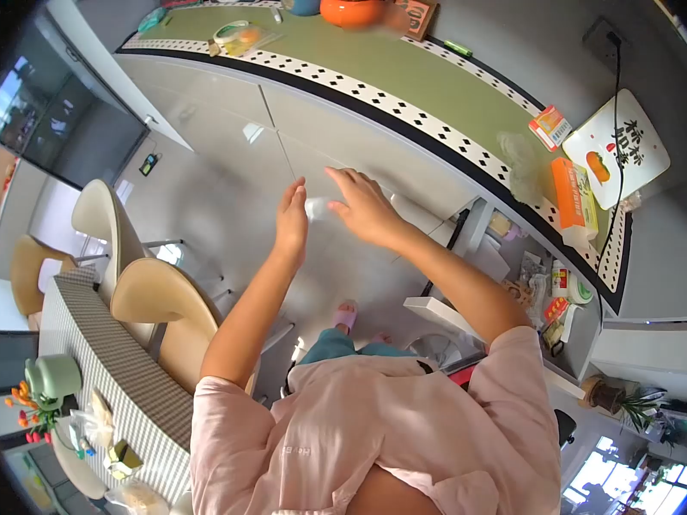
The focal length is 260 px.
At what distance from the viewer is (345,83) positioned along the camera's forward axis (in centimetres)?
39.2

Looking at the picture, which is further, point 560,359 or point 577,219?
point 560,359

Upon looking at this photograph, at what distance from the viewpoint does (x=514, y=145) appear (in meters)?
0.343

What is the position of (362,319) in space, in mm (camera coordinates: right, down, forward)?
(107, 362, 1511)

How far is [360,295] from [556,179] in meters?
1.161

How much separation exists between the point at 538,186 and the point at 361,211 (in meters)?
0.313

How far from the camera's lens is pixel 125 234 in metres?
0.590

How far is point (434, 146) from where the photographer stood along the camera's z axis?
0.376 m

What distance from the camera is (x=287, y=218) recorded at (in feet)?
1.130

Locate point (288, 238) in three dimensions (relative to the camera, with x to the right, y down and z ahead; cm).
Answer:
(-7.2, -2.5, 34.1)

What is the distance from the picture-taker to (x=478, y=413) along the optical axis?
0.706 feet

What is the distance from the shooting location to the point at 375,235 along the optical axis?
34.1 centimetres

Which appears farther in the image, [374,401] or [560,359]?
[560,359]

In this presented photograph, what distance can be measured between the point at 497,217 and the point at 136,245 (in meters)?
1.024

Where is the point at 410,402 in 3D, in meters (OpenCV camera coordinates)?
(0.075, 0.167, 0.264)

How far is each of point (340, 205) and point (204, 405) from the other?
13.00 inches

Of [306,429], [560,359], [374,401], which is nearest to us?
[306,429]

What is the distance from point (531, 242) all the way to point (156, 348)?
1280 mm

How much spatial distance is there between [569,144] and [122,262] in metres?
1.146

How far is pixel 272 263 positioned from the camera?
13.21 inches

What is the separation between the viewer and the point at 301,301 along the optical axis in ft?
4.669

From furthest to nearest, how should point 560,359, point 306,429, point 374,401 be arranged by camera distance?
point 560,359 > point 374,401 > point 306,429
